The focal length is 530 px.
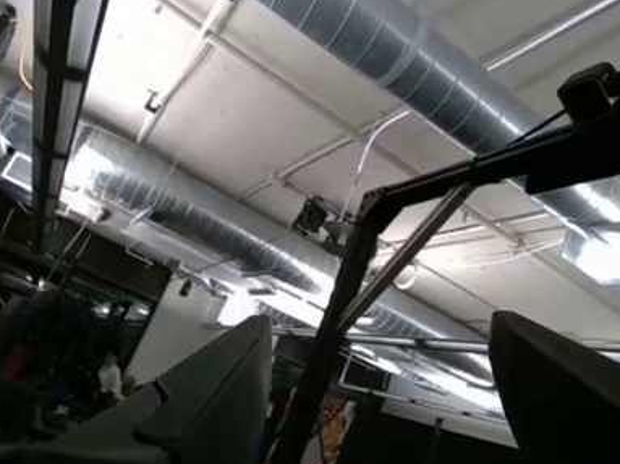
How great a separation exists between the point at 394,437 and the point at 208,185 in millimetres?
2873

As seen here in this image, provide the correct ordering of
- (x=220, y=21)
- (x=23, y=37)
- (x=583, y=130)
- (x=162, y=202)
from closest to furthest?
(x=583, y=130) → (x=220, y=21) → (x=23, y=37) → (x=162, y=202)

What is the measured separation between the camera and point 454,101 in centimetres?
201.1

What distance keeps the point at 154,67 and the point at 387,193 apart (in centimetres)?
316.0

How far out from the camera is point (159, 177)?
4.82m

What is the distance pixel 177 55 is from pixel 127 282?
351.4 cm

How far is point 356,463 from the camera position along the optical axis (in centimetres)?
367.7

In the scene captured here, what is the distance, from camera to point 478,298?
4.94m

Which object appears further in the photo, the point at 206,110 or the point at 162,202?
the point at 162,202

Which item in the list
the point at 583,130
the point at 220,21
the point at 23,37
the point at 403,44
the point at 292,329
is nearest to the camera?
the point at 583,130

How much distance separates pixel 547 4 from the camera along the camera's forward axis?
2.01 meters

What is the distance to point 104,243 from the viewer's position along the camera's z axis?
20.495ft

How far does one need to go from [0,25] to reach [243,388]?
438.5 centimetres

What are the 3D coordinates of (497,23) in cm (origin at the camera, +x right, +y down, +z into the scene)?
(79.2, -88.1, 218.6)

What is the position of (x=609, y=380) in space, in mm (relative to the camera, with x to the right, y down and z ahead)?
(41, 20, 70)

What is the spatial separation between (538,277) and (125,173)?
3631 mm

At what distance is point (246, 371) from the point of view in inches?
3.33

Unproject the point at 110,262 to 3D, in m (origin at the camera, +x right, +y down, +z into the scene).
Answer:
(-2.325, 0.361, 6.203)

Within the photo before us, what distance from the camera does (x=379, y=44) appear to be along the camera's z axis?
74.23 inches

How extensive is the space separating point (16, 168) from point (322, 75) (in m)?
3.67

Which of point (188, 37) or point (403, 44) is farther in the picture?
point (188, 37)

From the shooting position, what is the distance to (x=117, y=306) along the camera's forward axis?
606.9 centimetres

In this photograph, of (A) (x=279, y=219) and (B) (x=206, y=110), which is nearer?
(B) (x=206, y=110)
